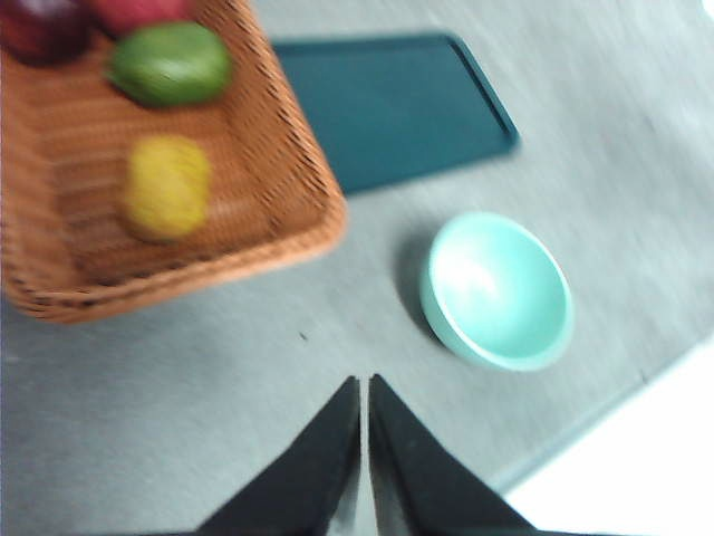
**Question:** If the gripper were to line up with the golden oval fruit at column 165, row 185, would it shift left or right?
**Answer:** Left, judging by the image.

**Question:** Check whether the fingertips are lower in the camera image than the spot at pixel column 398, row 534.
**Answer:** No.

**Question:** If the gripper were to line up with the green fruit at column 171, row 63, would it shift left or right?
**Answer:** Left, judging by the image.

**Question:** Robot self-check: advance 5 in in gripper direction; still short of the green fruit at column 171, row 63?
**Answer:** Yes

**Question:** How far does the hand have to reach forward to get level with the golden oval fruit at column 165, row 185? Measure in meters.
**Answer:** Roughly 0.196 m ahead of the tips.

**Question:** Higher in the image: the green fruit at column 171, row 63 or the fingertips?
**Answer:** In the image, the green fruit at column 171, row 63 appears higher than the fingertips.

